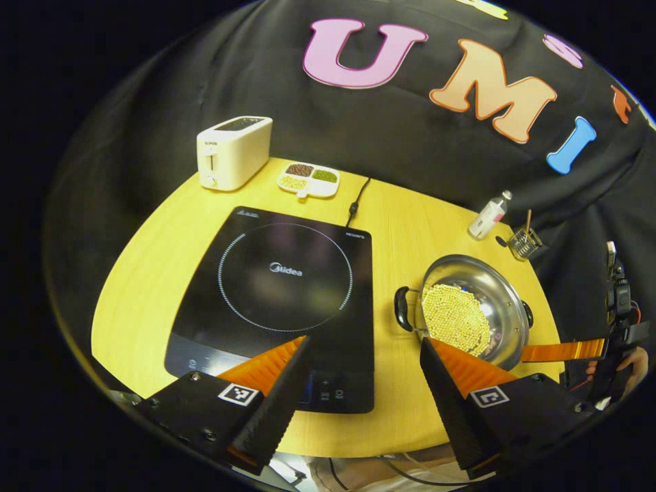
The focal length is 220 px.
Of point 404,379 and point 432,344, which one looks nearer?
point 432,344

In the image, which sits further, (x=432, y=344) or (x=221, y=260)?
(x=221, y=260)

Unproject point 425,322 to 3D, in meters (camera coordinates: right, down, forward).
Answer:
(0.131, 0.121, 0.263)

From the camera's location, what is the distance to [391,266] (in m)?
0.415

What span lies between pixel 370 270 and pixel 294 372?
258 mm

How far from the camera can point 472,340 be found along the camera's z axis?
0.978 ft

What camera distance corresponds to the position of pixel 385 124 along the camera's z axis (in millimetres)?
488

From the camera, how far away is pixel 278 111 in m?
0.520

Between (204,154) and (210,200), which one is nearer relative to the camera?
(204,154)

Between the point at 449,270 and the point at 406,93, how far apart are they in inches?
19.71

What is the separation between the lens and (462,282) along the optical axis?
0.375 m

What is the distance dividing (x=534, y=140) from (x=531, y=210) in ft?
1.055

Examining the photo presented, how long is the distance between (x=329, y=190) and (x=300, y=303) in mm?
354

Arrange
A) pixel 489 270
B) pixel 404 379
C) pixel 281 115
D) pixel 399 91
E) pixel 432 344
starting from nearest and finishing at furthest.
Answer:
pixel 432 344
pixel 404 379
pixel 489 270
pixel 399 91
pixel 281 115

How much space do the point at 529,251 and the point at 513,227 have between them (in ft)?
0.650

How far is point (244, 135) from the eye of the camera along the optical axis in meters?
0.399

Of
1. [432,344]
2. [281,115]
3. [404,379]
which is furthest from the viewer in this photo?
[281,115]

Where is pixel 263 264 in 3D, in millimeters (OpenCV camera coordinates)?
(-97, 30, 314)

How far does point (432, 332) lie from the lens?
310mm

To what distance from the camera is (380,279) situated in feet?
1.274

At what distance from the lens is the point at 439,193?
0.624 m

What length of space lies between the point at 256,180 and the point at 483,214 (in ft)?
2.034

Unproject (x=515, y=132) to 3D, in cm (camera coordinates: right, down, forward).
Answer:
(49.0, -36.9, 35.1)
